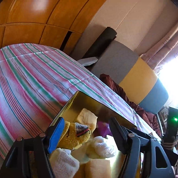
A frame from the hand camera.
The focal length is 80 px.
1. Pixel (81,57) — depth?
1295mm.
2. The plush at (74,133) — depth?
149mm.
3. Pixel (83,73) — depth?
471mm.
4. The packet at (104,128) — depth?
221mm.
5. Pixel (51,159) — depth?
93mm.
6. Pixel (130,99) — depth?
960mm.
